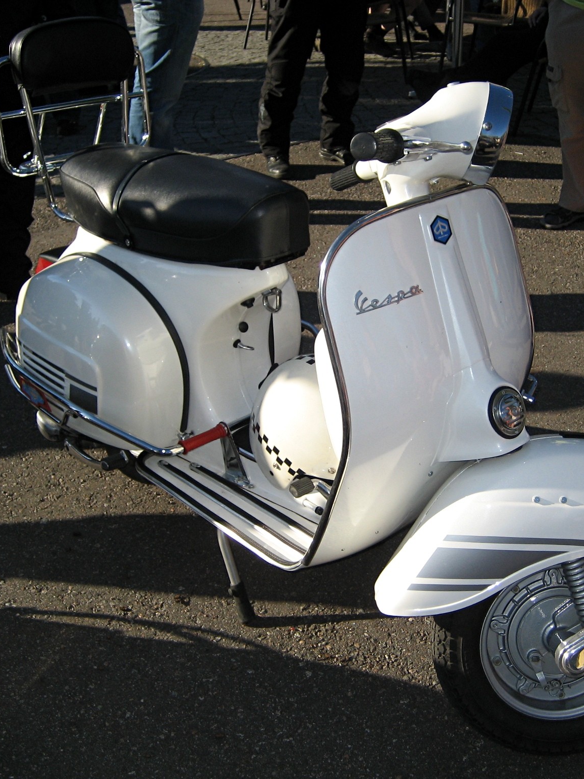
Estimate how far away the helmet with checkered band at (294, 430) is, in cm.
224.4
